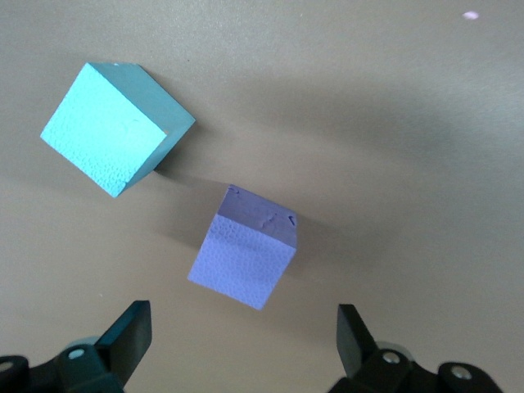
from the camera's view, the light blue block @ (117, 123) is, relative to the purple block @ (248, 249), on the left.
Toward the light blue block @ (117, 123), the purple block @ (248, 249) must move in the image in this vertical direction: up.
